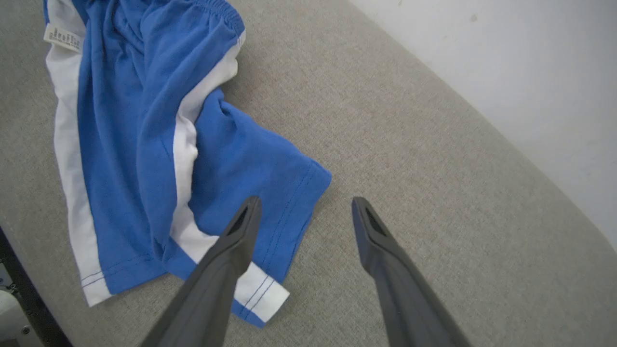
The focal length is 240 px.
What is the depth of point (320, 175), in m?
0.185
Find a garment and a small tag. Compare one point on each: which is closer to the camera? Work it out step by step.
Garment: at (166, 155), depth ≈ 15.3 cm
Small tag: at (59, 36), depth ≈ 20.9 cm
Compare the depths: 15.3 < 20.9
Answer: garment
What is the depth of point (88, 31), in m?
0.209
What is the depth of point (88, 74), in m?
0.197
